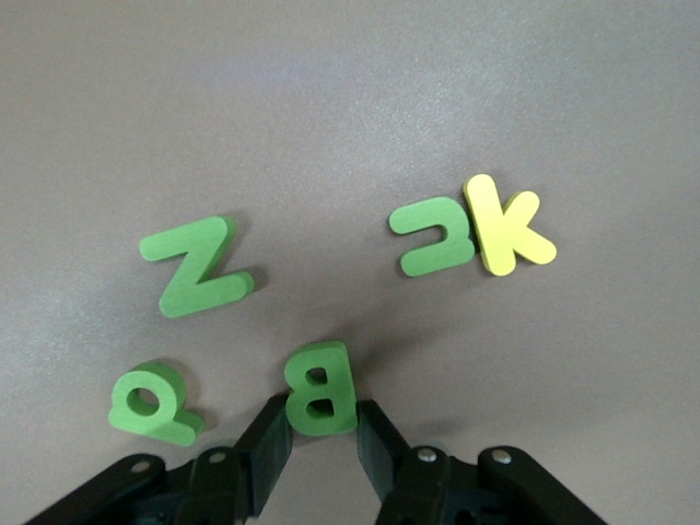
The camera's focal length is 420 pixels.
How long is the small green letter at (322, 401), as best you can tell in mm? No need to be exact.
33mm
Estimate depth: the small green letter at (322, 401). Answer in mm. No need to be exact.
153mm
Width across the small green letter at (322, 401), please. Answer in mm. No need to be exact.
21mm
